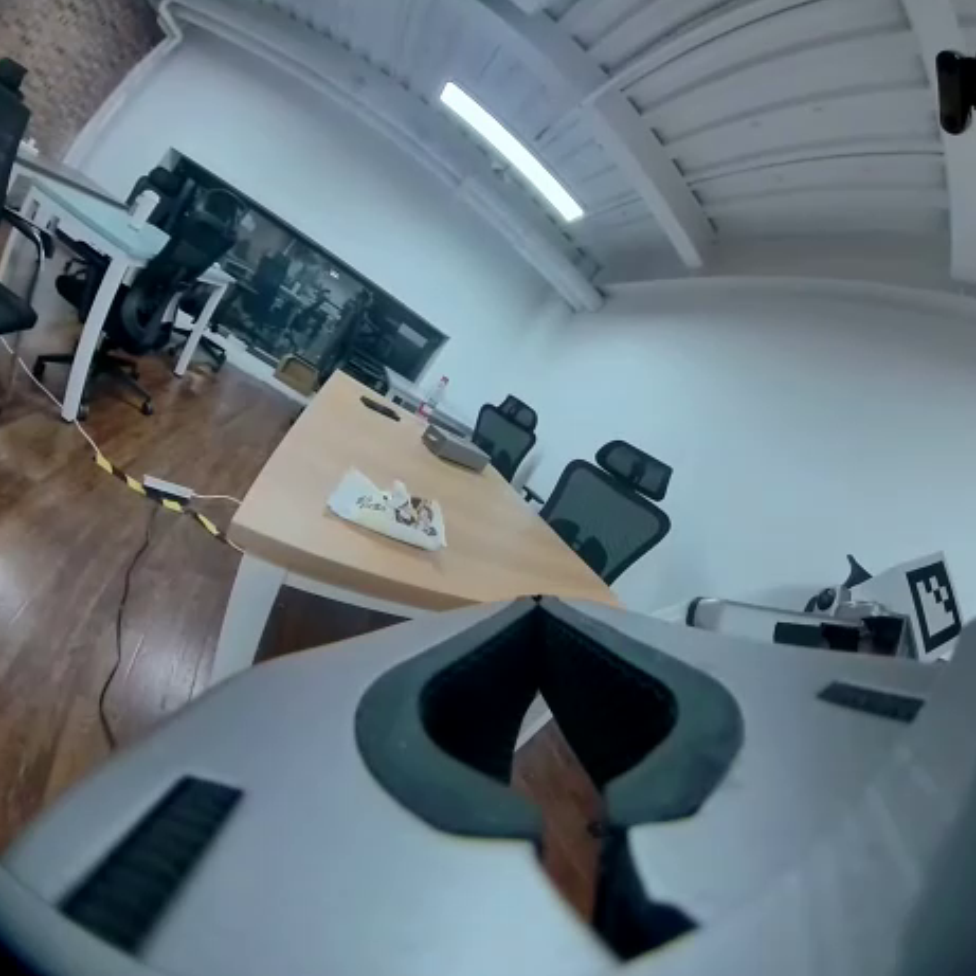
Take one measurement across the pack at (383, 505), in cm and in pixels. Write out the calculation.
Actual size ≈ 16.3 cm
Edge pixels: (336, 487), (443, 529)
Size in the image = √((443 − 336)² + (529 − 487)²) = 115 px
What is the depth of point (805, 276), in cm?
140.7
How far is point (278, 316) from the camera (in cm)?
252.5
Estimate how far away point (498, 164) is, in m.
1.908
